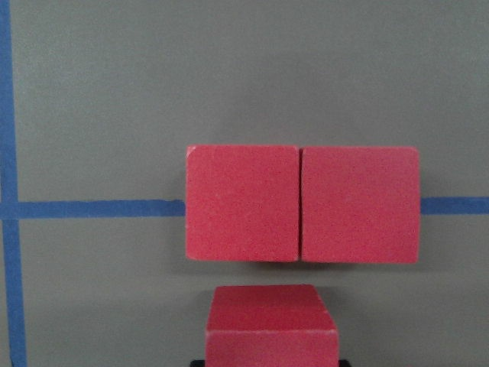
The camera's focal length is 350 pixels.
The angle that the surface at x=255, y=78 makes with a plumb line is 90°.
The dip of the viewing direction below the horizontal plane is 88°.
